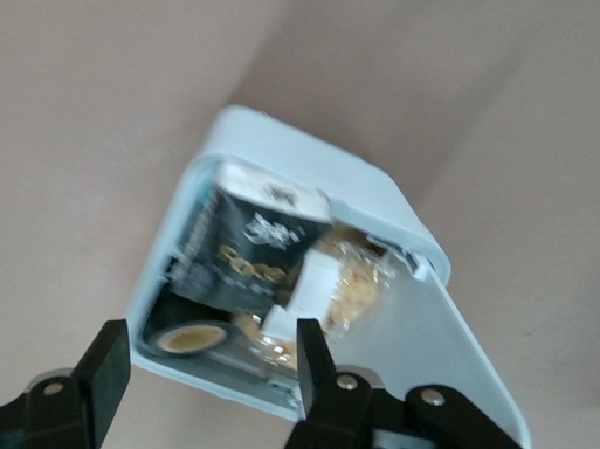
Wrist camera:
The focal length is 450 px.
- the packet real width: 0.058 metres
